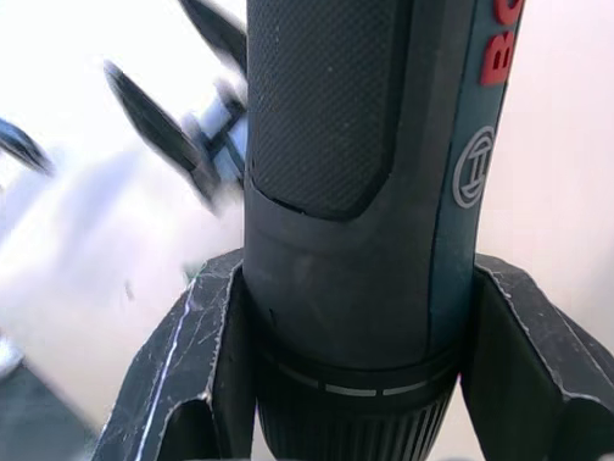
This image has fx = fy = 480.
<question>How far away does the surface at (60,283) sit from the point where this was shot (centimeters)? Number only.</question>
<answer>35.8</answer>
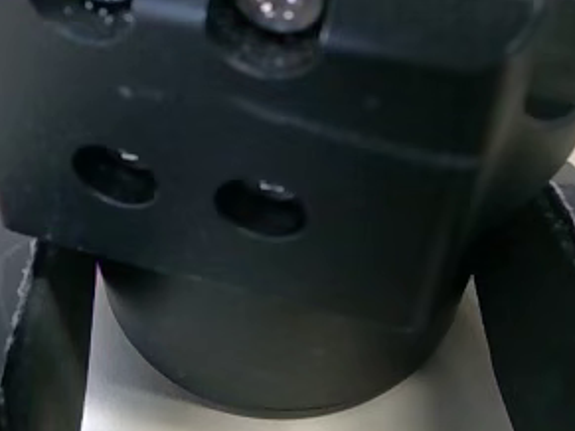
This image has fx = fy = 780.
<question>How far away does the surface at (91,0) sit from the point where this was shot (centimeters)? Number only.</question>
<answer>4.7</answer>
